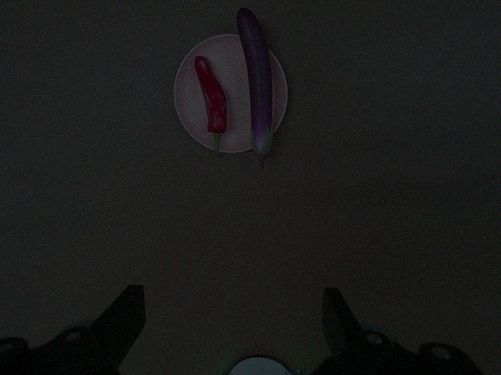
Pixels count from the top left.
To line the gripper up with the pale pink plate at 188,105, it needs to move 11 centimetres left.
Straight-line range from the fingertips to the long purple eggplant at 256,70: 40 centimetres.
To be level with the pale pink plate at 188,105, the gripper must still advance 39 centimetres.
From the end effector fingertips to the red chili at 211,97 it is 41 centimetres.
